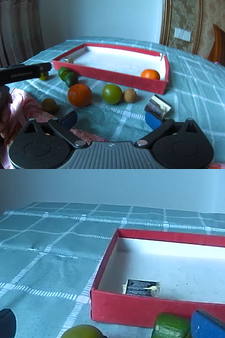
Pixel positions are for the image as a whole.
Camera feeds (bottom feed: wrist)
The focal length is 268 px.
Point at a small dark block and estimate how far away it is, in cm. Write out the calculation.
Pixel: (142, 287)
Edge pixels: (124, 286), (159, 290)
Size in the image = √((159 − 124)² + (290 − 286)²) = 35 px
Actual size ≈ 3.1 cm
Depth = focal length × actual size / size in the image = 268 × 3.1 / 35 = 23.7 cm
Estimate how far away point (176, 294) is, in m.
0.283
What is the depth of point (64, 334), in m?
0.184
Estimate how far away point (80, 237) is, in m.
0.468
